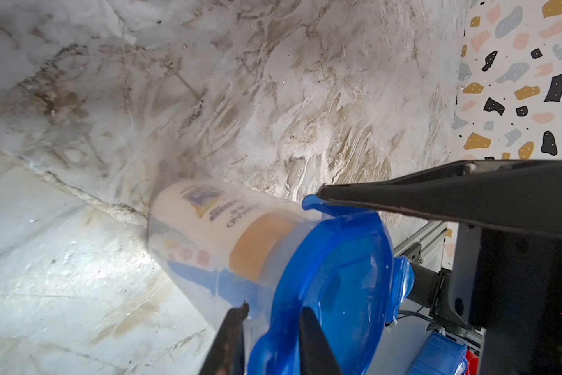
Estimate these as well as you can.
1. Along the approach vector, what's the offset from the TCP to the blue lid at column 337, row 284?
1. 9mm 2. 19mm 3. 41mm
2
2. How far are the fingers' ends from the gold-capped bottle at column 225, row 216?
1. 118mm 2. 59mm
2
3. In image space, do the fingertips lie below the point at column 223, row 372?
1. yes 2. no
2
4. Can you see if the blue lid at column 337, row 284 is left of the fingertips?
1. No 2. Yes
1
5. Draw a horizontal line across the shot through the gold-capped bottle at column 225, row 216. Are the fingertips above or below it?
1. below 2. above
1
